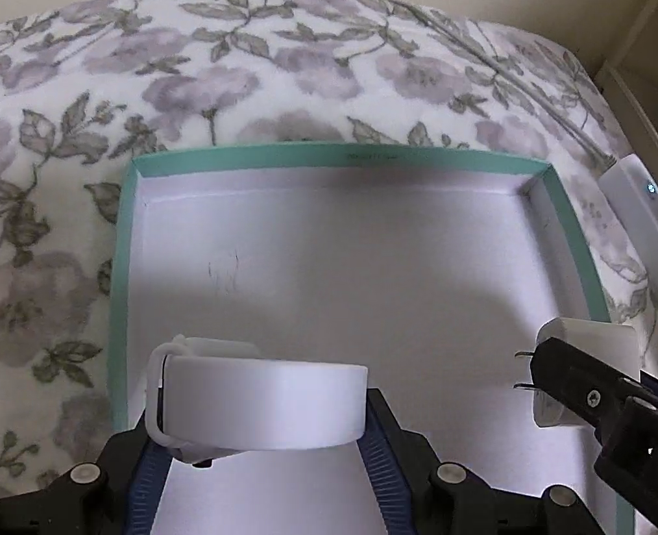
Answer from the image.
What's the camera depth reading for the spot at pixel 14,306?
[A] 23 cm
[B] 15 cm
B
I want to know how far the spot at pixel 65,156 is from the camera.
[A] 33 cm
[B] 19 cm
B
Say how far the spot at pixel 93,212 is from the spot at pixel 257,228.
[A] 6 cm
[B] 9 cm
B
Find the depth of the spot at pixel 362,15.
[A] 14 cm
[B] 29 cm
B
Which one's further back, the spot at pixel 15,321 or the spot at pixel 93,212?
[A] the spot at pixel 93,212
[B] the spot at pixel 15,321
A
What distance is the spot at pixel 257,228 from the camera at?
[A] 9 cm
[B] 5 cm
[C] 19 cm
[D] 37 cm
C
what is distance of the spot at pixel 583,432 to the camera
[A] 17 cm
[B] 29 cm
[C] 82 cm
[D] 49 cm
A
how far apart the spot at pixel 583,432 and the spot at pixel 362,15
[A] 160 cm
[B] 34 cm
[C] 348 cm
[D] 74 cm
B
